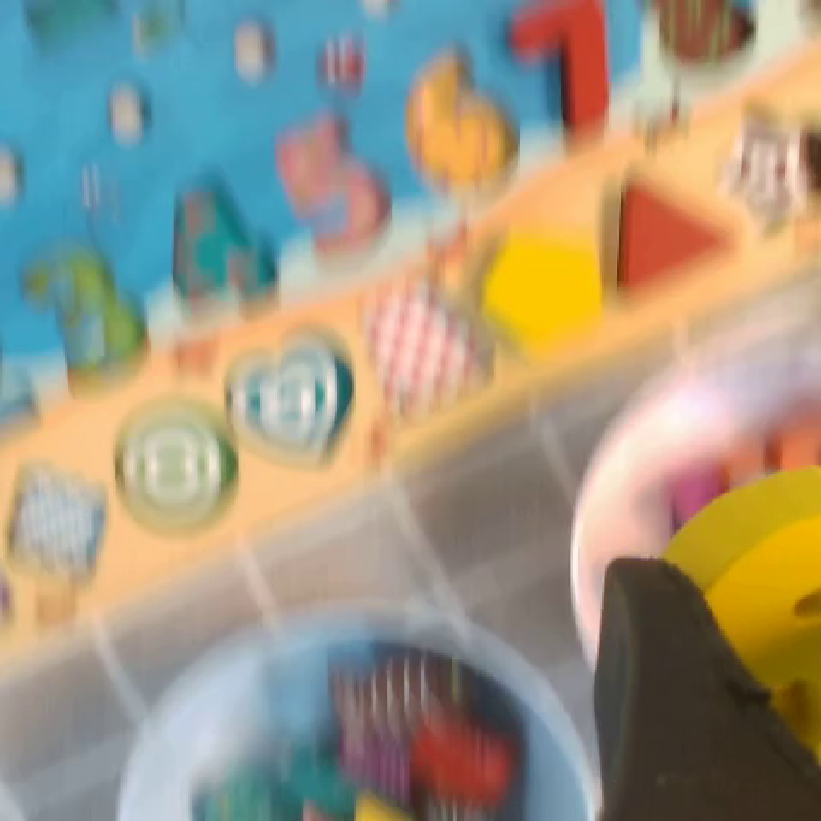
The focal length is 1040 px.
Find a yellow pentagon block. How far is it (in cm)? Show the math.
Location: (541, 283)
Edge pixels: (483, 293), (601, 293)
Apparent size = 601 - 483 = 118 px
Real size ≈ 3.3 cm
Depth = focal length × real size / apparent size = 1040 × 3.3 / 118 = 29.1 cm
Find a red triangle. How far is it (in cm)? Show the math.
Location: (662, 238)
Edge pixels: (619, 235), (728, 240)
Apparent size = √((728 - 619)² + (240 - 235)²) = 109 px
Real size ≈ 3.1 cm
Depth = focal length × real size / apparent size = 1040 × 3.1 / 109 = 29.6 cm
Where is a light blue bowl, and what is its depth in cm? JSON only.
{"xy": [257, 696], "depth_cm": 30.5}
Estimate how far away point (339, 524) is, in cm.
30.3
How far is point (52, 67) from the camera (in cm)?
30.7
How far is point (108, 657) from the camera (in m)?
0.32
